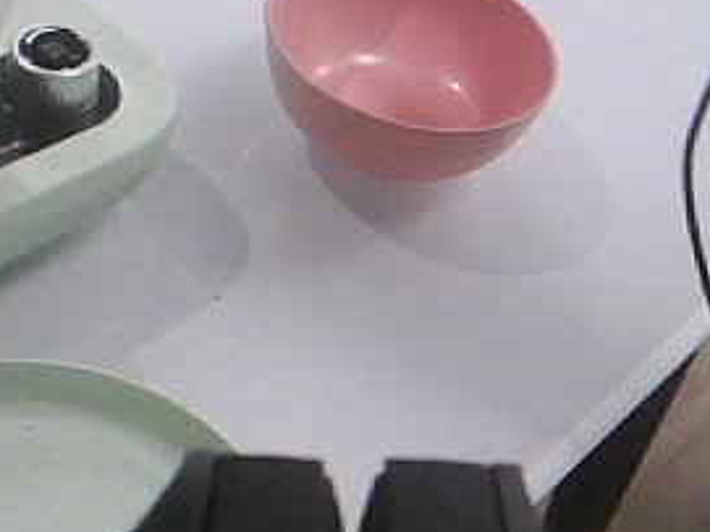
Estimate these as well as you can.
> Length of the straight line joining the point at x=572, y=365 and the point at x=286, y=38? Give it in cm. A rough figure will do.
Estimated: 19 cm.
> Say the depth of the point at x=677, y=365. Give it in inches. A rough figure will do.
The point at x=677, y=365 sits about 22 in away.
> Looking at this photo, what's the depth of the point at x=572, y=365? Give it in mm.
It's 536 mm away.
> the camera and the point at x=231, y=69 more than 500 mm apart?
yes
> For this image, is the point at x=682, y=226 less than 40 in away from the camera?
yes
